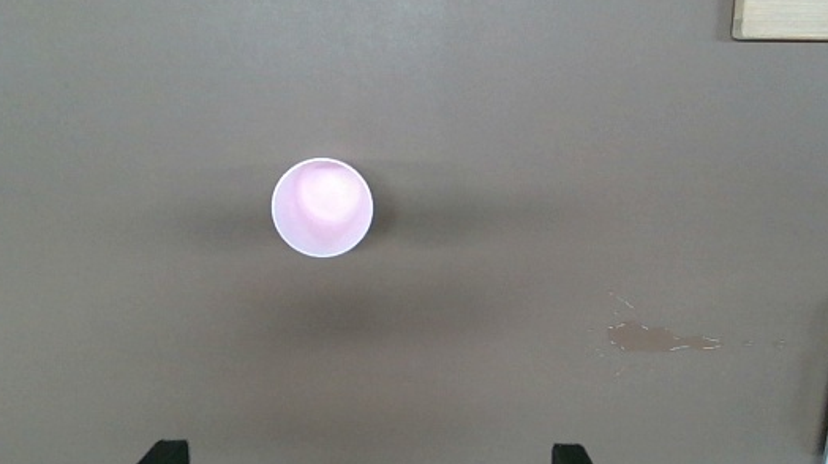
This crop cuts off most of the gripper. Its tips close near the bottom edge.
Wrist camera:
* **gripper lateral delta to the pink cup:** left: 70 millimetres
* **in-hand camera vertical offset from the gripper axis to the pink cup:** up: 50 millimetres
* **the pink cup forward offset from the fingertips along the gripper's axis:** 379 millimetres
